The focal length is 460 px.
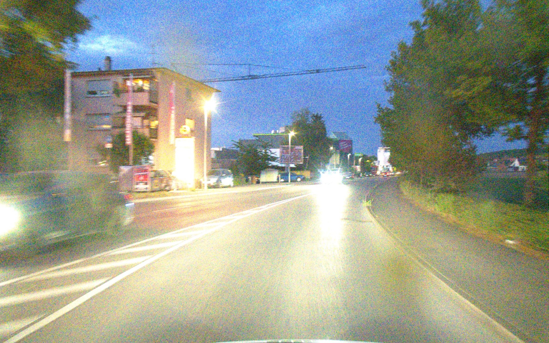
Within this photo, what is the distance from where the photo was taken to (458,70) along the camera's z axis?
1209cm

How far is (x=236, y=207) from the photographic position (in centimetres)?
1841

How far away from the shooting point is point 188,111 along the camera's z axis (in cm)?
4593

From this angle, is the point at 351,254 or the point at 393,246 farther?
the point at 393,246

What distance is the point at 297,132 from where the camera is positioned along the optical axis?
7399 cm

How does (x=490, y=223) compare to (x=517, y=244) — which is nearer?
(x=517, y=244)

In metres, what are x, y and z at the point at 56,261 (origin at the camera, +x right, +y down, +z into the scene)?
(-3.57, 1.41, 7.39)

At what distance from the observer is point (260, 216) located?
14.7 meters

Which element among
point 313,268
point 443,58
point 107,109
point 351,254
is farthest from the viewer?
point 107,109

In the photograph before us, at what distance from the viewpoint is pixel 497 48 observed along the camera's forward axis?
10604 mm

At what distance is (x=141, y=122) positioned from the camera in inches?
1751

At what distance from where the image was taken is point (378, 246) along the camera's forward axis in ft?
29.9

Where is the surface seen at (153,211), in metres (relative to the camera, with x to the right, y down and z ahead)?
(-4.45, 1.46, 16.44)

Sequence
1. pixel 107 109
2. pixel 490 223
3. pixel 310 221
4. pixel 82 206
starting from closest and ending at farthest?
pixel 82 206
pixel 490 223
pixel 310 221
pixel 107 109

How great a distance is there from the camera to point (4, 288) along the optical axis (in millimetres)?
5661

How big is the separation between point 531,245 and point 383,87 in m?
16.8

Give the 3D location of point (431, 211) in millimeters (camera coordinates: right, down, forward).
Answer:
(5093, 1347, 15368)

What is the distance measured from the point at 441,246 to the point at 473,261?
1433mm

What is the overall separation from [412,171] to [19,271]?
37.9 meters

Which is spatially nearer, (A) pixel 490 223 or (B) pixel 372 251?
(B) pixel 372 251

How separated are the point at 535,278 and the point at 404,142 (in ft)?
98.9

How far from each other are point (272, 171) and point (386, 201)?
54005 millimetres

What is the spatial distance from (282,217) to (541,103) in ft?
26.0
